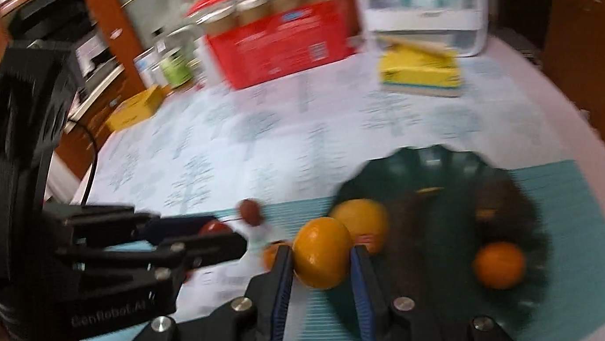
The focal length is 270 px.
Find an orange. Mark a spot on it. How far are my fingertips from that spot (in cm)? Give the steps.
Where the fingertips would meet: at (323, 256), depth ≈ 12.9 cm
Orange: at (323, 242), depth ≈ 11.9 cm
Forward = object depth − fingertip depth = 11.9 − 12.9 = -1.0 cm
Right of the fingertips ≈ 0.0 cm
Down from the fingertips ≈ -1.0 cm
Total distance = √(forward² + right² + down²) = √((-1.0)² + 0.0² + (-1.0)²) = 1.4 cm
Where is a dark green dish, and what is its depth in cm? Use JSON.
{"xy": [450, 238], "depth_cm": 24.2}
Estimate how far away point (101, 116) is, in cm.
116.6
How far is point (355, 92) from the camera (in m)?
0.44
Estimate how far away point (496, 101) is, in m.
0.36
